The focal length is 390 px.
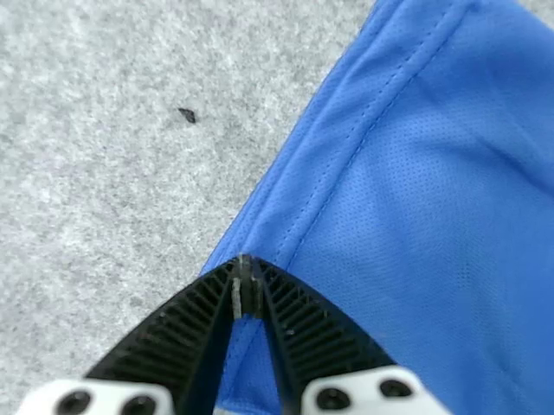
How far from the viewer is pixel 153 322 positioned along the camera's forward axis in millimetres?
95

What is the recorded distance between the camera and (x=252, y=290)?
117mm

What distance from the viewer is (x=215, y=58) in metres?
0.128

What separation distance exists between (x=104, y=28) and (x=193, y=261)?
0.082m

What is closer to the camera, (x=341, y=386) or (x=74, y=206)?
(x=341, y=386)

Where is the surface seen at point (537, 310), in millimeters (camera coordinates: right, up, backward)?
(92, -37, -133)

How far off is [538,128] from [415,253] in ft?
0.179

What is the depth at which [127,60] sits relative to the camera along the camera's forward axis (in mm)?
128

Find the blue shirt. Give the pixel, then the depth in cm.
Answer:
(434, 173), 12.6 cm

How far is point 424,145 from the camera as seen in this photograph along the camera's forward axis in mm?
124

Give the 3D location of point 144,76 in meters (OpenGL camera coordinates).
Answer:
(-0.039, 0.041, -0.129)

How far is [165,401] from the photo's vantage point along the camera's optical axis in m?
0.071

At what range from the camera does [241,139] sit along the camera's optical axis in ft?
0.434

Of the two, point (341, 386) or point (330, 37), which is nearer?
point (341, 386)

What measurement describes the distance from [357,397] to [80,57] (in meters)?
0.126

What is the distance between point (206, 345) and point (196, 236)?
0.178ft

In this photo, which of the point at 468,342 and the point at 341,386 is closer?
the point at 341,386

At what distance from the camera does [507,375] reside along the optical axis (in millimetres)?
140
